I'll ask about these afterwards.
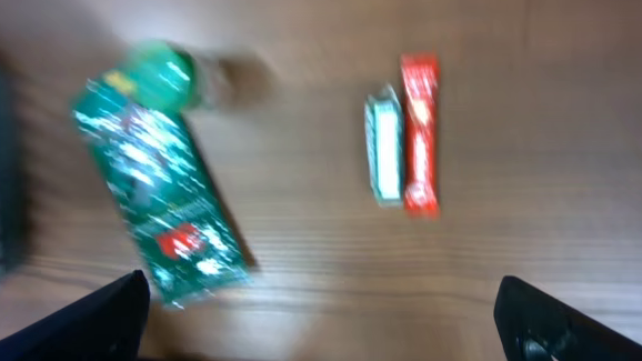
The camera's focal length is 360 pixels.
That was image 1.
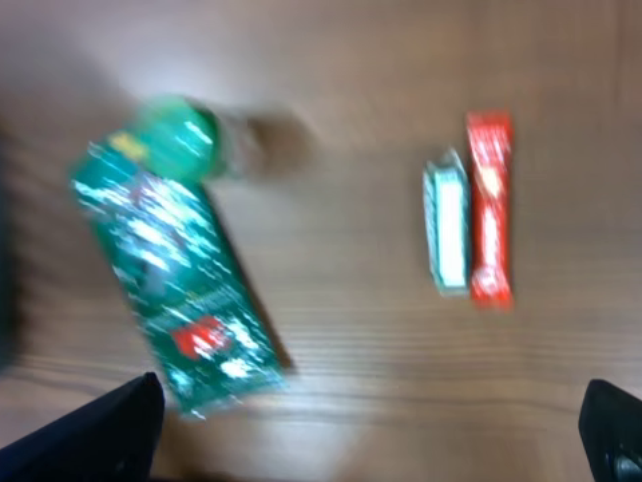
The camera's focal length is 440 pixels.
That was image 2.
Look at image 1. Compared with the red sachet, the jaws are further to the left in the image.
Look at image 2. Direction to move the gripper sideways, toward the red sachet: right.
